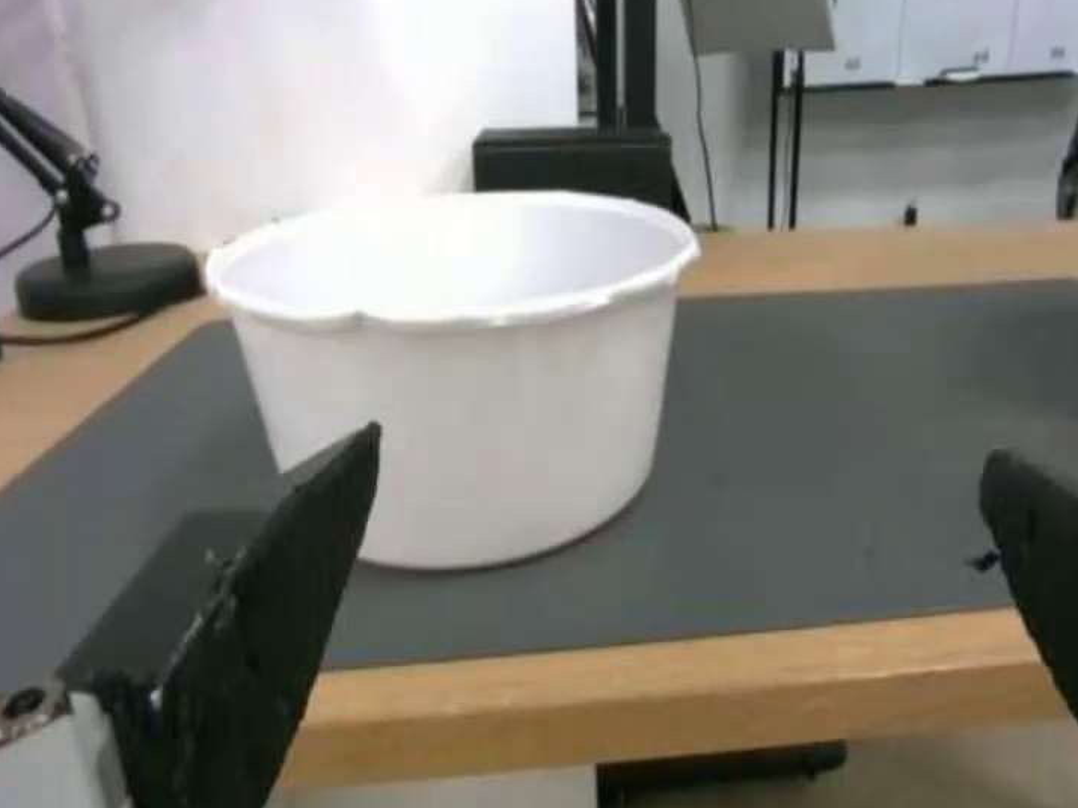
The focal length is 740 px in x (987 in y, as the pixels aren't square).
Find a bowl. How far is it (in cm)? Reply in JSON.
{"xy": [462, 373], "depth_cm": 29.1}
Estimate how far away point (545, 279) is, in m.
0.46
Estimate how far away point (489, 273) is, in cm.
47.0
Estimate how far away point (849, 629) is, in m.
0.30
